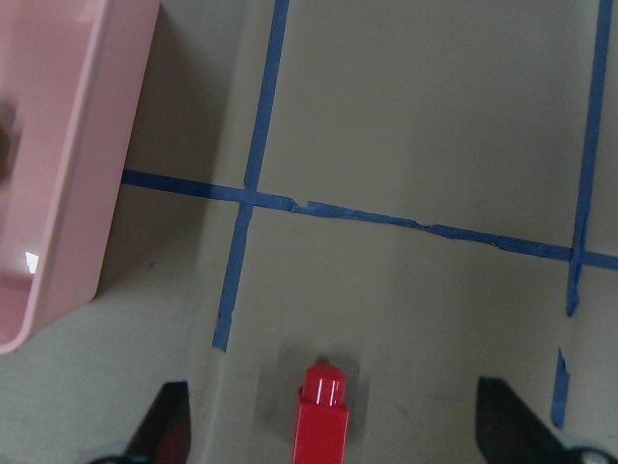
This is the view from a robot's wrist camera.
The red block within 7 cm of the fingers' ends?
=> No.
